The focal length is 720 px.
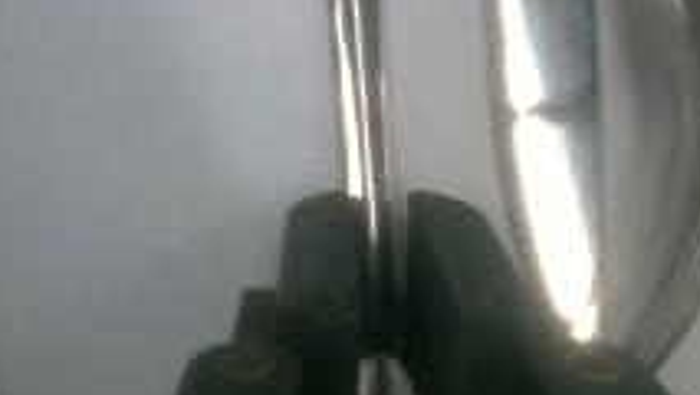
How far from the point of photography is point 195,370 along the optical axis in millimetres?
67

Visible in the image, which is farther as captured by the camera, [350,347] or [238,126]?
[238,126]

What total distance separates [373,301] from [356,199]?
0.067 ft

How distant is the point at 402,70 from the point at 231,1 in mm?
29

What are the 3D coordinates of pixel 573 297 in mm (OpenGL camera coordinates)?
(34, -15, -111)

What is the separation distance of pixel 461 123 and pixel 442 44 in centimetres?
1.3

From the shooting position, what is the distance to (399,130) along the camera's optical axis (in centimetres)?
11.1

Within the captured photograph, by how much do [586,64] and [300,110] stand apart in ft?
0.147

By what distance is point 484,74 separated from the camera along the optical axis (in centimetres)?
11.2

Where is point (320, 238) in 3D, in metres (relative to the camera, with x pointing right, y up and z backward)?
(-0.004, -0.005, -0.084)

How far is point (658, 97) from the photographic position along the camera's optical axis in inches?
4.44

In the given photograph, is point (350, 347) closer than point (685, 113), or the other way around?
point (350, 347)

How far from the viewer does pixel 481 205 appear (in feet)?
0.364

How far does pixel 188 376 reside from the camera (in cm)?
6.6

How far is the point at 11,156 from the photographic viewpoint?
0.354ft

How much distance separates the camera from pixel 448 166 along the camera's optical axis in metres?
0.111

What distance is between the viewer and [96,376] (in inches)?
4.22

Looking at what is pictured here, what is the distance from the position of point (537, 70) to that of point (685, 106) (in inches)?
0.93

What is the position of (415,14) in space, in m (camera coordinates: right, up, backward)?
(0.010, 0.028, -0.112)

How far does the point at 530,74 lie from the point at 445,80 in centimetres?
1.3
